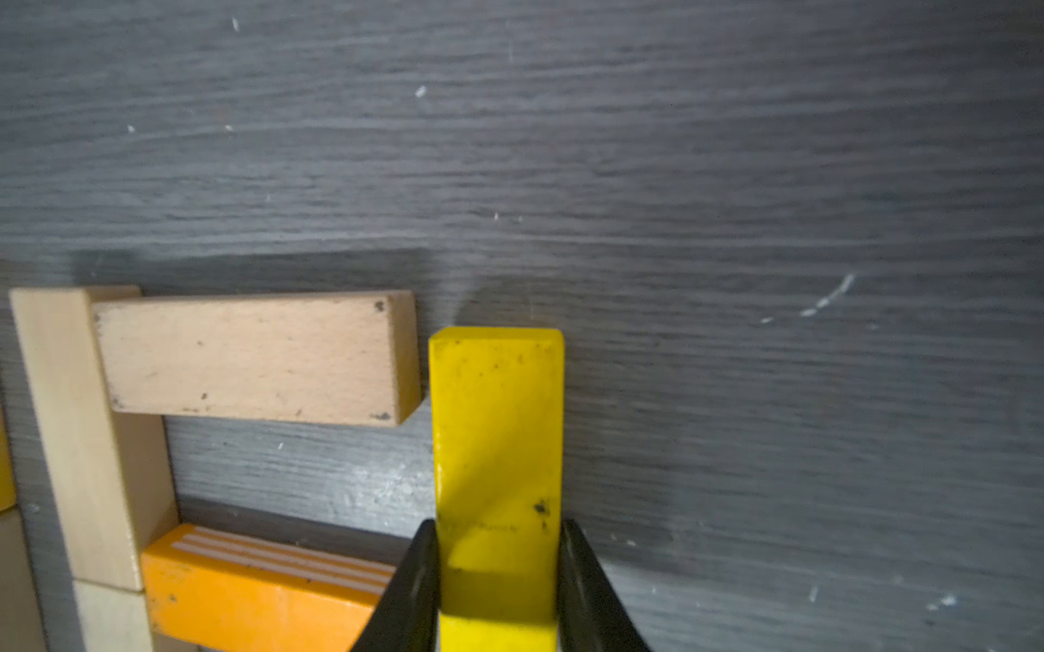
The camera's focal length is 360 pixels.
Ignore everything else; how wide is the tan top plank at [253, 359]? Report lengths in m. -> 0.030
Compute the depth of the tan top plank at [253, 359] in camera coordinates. Report lengths in m. -> 0.092
